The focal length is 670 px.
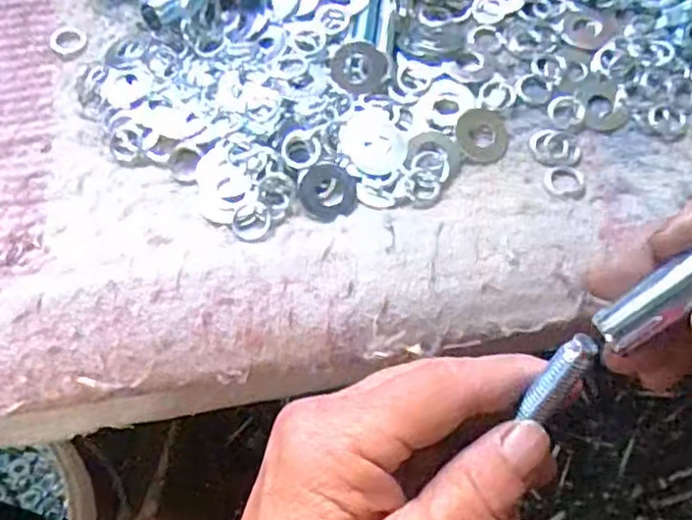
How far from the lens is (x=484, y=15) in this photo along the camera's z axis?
0.277m

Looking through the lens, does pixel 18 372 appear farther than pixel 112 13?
No

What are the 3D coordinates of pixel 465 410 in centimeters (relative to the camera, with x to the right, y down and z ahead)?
(3.3, 4.1, 18.2)

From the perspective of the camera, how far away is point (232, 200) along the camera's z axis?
0.239m

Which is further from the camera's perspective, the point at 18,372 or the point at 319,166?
the point at 319,166

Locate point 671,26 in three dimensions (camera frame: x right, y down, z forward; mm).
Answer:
(131, -94, 269)

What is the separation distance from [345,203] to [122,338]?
90 millimetres

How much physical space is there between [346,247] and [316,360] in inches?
1.58

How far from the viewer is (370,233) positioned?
0.774ft

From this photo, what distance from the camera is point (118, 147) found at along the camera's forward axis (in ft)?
0.831

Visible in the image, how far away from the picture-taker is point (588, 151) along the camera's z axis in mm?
253

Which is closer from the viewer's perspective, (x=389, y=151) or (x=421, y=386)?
(x=421, y=386)

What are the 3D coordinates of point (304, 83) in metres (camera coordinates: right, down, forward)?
(-0.016, -0.068, 0.256)

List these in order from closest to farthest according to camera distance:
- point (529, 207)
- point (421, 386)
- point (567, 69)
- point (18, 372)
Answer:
point (421, 386), point (18, 372), point (529, 207), point (567, 69)

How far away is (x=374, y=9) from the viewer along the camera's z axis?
271mm

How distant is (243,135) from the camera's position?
0.249 metres

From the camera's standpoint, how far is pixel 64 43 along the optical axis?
27.4 cm

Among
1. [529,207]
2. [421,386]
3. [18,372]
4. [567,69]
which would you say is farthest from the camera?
[567,69]

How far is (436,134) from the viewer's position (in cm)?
25.4

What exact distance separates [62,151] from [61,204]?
0.024 meters

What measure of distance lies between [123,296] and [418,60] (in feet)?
0.474

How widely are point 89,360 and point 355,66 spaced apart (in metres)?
0.145

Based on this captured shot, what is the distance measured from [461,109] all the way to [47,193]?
15.9cm
